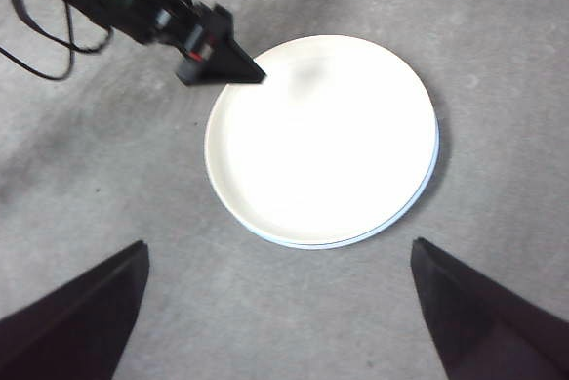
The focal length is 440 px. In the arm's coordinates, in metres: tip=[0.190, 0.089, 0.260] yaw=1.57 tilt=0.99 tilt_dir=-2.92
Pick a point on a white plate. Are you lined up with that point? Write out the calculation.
White plate: at (321, 153)
Going straight down, the gripper lands at: (385, 368)
Error right in the picture ≈ -0.034 m
Error up in the picture ≈ 0.176 m
Picture right, in the arm's axes = (cos(yaw), sin(yaw)) = (cos(1.57), sin(1.57)) = (0.001, 1.000)
Picture up, in the arm's axes = (-sin(yaw), cos(yaw)) = (-1.000, 0.001)
Move = error right * picture right + error up * picture up = -0.034 * (0.001, 1.000) + 0.176 * (-1.000, 0.001) = (-0.176, -0.034) m
New position = tip + move = (0.190, 0.089) + (-0.176, -0.034) = (0.014, 0.055) m
Length of the move = sqrt((-0.176)^2 + (-0.034)^2) = 0.179 m
Lined up (within 0.02 m)? 0.179 >= 0.02, so no
